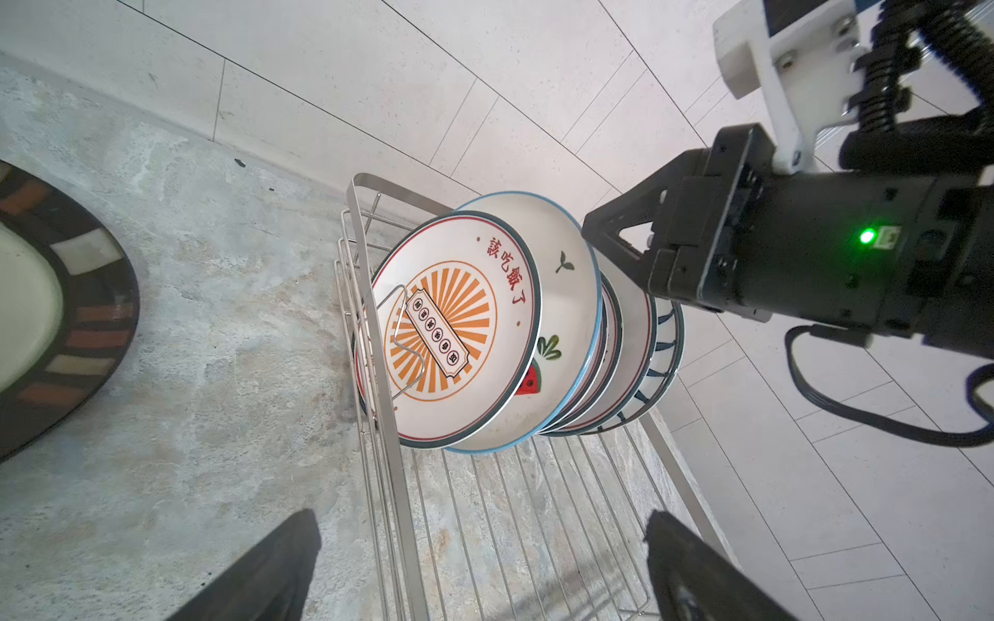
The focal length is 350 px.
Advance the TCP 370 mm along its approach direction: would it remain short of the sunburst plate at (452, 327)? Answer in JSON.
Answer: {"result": false}
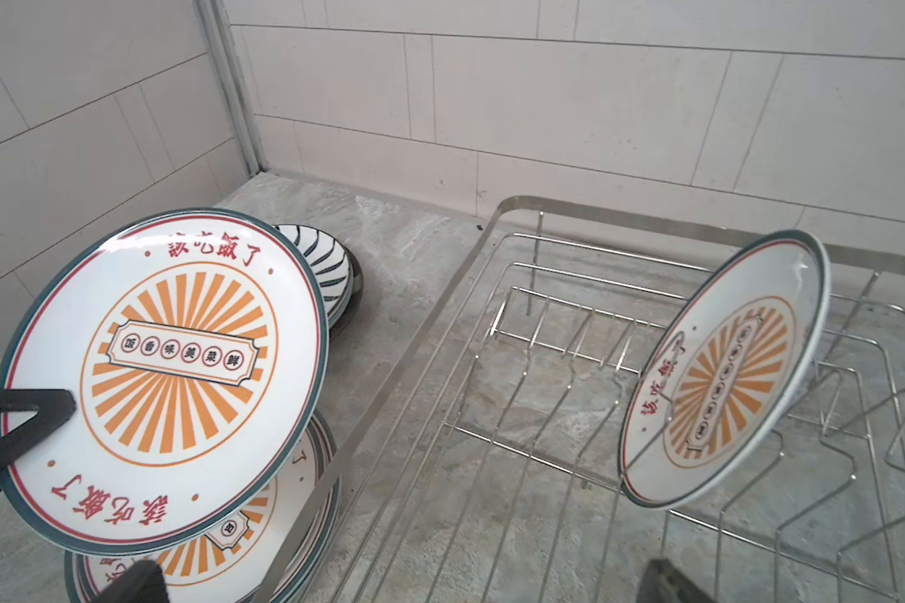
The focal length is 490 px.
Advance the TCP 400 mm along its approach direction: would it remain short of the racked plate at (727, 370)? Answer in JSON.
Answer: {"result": false}
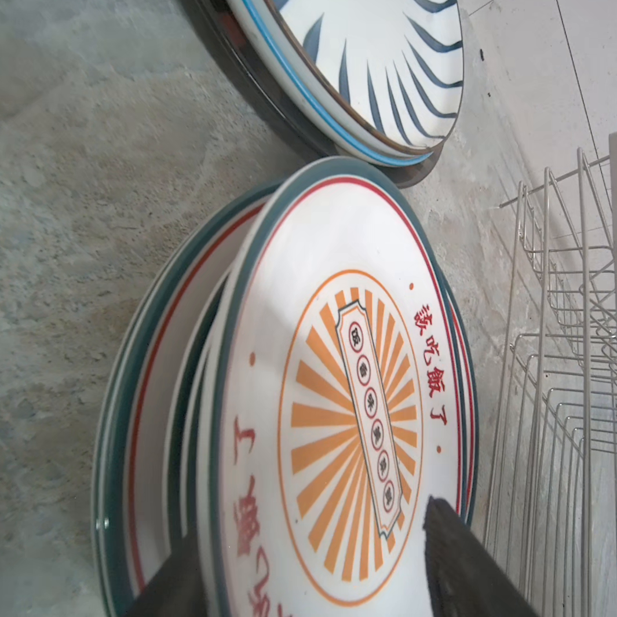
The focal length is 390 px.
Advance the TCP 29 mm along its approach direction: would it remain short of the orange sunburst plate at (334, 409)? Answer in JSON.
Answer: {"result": true}
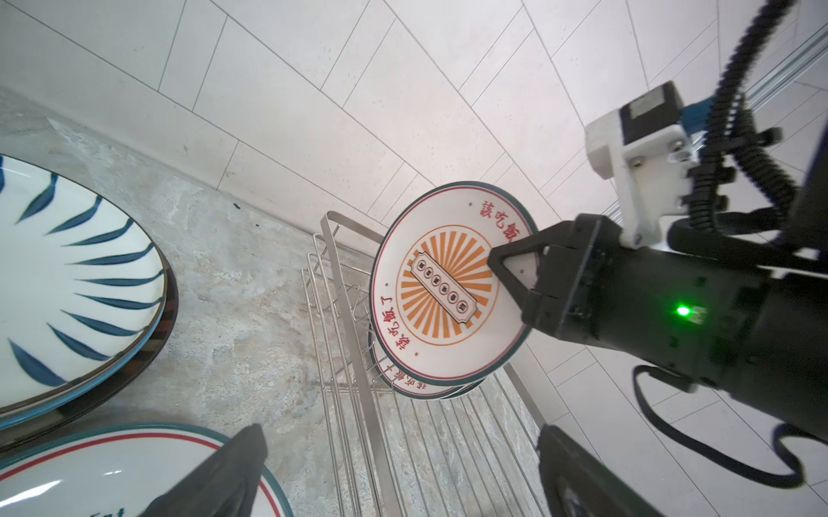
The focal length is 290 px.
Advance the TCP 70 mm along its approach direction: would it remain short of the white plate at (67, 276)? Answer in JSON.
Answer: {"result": true}
